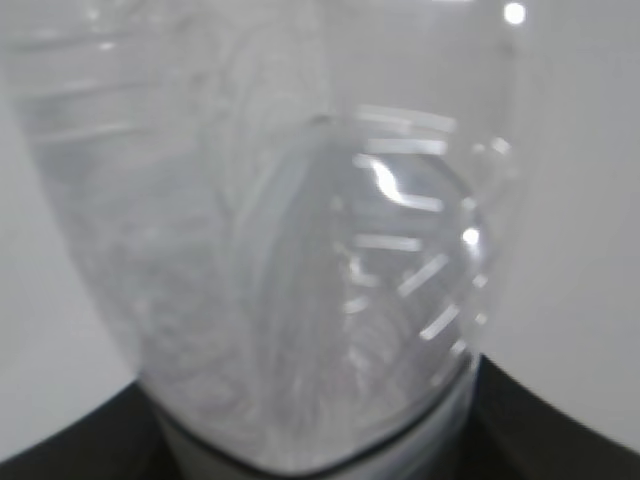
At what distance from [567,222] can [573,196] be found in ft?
0.061

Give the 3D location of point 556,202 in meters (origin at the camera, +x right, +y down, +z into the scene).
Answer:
(0.149, -0.012, 0.314)

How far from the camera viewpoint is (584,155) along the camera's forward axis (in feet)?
1.054

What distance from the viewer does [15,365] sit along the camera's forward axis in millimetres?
301

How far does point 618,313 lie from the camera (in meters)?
0.273

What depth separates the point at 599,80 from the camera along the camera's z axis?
342 millimetres

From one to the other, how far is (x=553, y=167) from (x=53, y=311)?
1.148 ft

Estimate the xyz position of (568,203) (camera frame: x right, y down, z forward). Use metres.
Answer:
(0.155, -0.011, 0.311)

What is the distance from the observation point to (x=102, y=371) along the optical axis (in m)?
0.385

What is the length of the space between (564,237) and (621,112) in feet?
0.321

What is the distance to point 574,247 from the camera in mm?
298

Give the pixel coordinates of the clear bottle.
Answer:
[301, 251]

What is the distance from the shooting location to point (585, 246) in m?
0.296

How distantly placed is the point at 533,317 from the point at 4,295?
315 mm

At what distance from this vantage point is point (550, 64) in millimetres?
364
